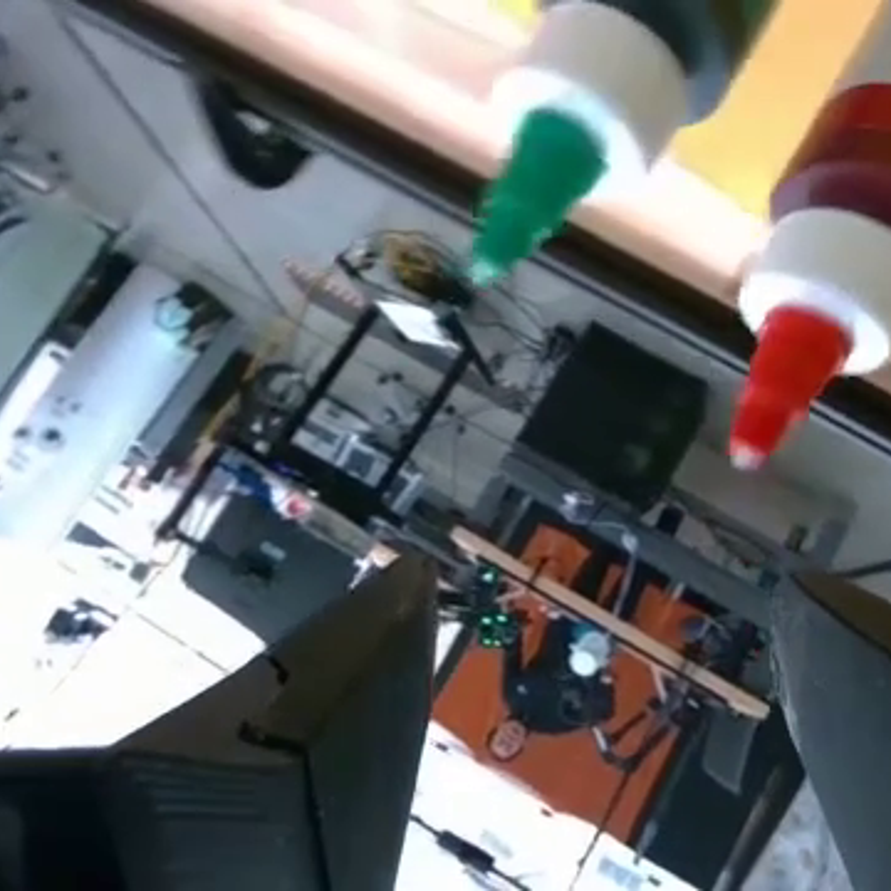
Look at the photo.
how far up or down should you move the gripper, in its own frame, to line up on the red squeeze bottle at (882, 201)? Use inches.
2.0 in up
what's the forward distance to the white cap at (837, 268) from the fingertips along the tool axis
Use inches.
~1.2 in
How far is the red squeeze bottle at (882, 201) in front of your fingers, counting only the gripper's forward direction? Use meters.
~0.035 m
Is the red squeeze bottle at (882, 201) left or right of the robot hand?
right
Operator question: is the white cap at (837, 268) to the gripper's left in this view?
no
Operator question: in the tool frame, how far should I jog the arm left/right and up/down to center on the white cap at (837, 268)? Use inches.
1.4 in right / 1.6 in up
